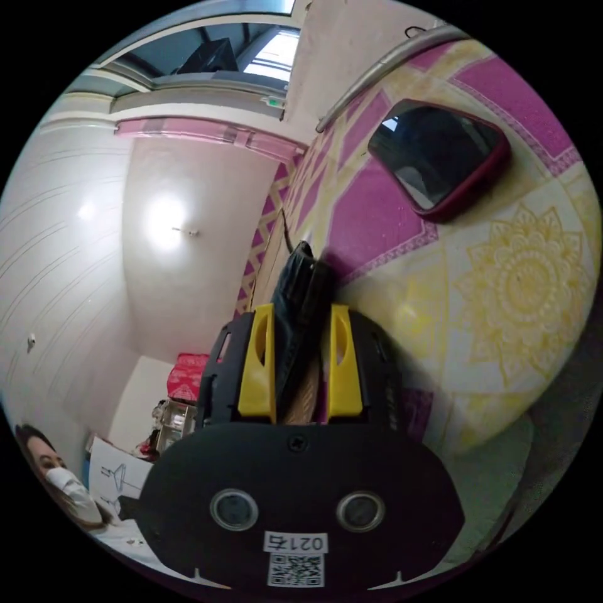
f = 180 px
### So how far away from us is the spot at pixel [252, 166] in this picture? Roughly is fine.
About 6 ft.

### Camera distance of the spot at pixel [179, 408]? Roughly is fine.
About 9 ft.

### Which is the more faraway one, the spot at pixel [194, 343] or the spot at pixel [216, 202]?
The spot at pixel [194, 343].

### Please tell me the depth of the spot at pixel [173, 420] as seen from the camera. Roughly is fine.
About 8 ft.

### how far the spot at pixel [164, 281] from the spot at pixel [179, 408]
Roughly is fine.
About 8 ft.

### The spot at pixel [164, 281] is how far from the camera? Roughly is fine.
About 8 ft.

